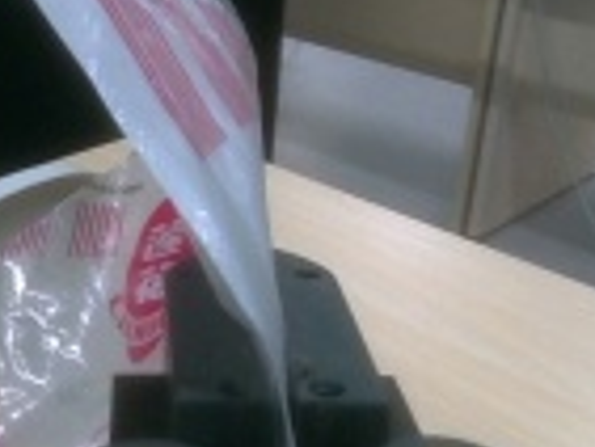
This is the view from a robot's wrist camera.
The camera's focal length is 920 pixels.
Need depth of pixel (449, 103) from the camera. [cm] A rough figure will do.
It's 266 centimetres away.
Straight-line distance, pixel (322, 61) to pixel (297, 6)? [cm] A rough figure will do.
Roughly 86 centimetres in a straight line.
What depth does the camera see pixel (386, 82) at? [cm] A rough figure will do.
Maybe 282 centimetres.
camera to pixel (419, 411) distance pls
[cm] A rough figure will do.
Its depth is about 47 centimetres.
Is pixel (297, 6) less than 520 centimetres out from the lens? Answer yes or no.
Yes
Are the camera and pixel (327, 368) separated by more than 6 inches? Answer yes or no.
No
